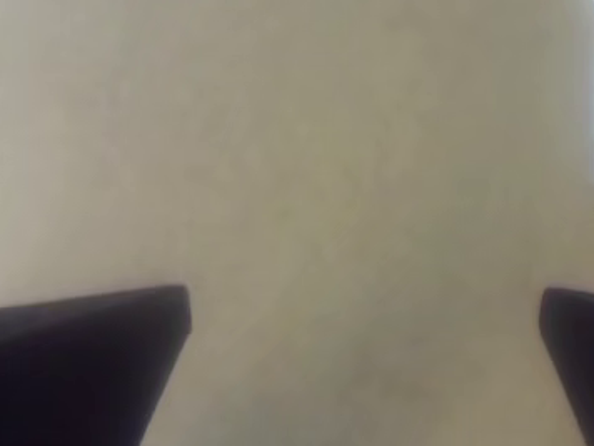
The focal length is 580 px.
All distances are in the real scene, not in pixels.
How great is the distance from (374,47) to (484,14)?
0.053m

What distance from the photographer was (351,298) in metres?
0.216

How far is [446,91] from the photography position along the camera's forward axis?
221mm

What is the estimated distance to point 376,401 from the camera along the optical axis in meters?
0.218

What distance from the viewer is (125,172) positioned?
0.206 m

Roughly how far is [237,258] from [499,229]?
10.5 cm

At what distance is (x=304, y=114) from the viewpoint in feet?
0.700

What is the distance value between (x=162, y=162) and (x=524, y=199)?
146mm

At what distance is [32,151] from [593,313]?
19.3cm

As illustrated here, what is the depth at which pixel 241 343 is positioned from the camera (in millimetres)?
211

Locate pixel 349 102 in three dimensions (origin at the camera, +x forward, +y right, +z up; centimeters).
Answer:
(21.6, 2.0, 4.6)

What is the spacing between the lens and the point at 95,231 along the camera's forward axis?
0.670 ft

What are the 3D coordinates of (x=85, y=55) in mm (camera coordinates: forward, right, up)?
(203, -82, 61)

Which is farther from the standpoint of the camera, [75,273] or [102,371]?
[75,273]

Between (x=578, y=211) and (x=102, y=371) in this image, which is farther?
(x=578, y=211)

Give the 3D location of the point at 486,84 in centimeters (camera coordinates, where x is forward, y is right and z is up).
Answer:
(22.3, 7.8, 5.7)

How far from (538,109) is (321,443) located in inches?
6.50

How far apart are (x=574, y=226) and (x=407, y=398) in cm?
10.3

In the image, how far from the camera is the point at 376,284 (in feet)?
0.714

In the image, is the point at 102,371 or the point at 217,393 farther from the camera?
the point at 217,393

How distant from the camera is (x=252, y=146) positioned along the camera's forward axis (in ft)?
0.694
